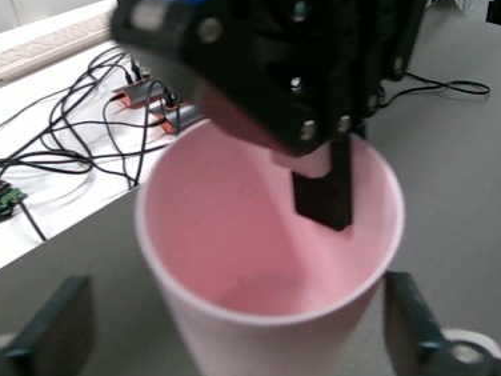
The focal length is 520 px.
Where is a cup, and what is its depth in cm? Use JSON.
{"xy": [269, 288], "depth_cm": 22.7}
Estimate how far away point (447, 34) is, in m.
1.043
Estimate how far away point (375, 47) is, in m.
0.168
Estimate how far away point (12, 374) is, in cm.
10.3
